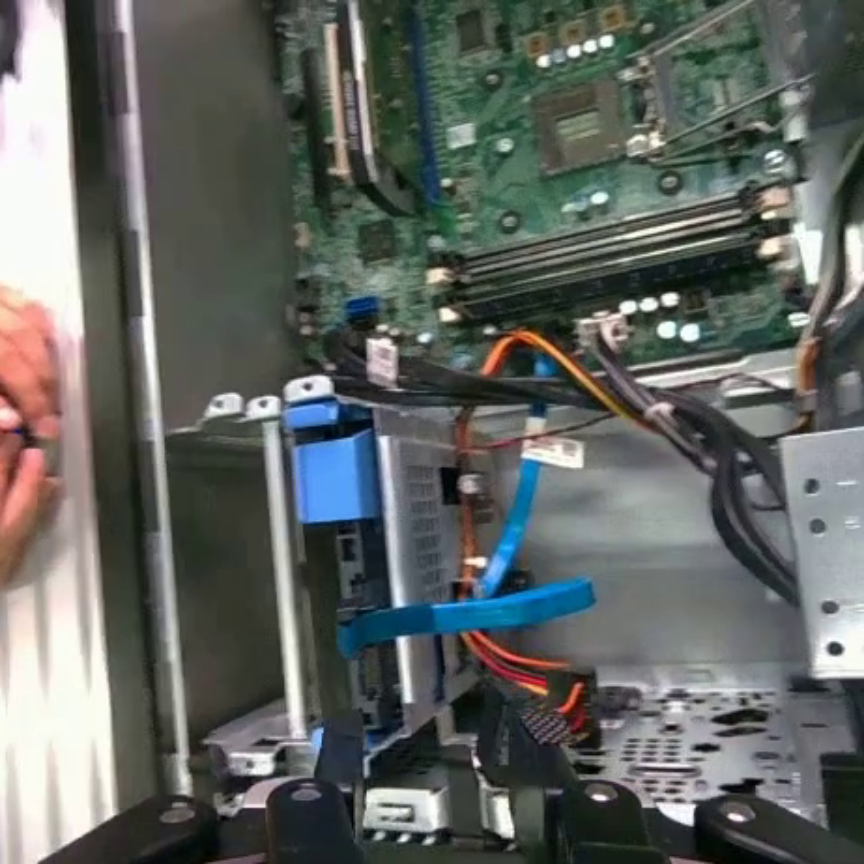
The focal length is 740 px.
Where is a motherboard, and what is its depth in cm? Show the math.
Location: (556, 167)
Edge pixels: (294, 184), (792, 184)
Span in the image = 792 - 294 = 498 px
Physical span ≈ 25.4 cm
Depth = focal length * physical span / span in the image = 740 * 25.4 / 498 = 37.7 cm
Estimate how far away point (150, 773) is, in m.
0.25
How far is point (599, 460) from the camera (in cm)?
36.8
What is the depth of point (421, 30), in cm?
39.5
